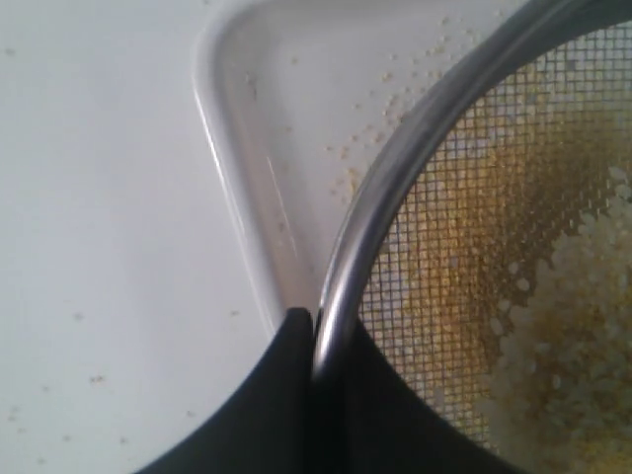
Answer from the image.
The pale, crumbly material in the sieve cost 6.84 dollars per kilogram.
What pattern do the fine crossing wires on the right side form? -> A mesh grid
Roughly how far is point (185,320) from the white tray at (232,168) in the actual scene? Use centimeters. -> Estimated: 5.5 centimetres.
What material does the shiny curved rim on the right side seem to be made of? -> Metal
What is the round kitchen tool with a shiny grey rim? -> A sieve
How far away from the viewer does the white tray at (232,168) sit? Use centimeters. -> Somewhere near 16.2 centimetres.
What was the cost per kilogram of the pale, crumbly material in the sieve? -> 6.84 dollars
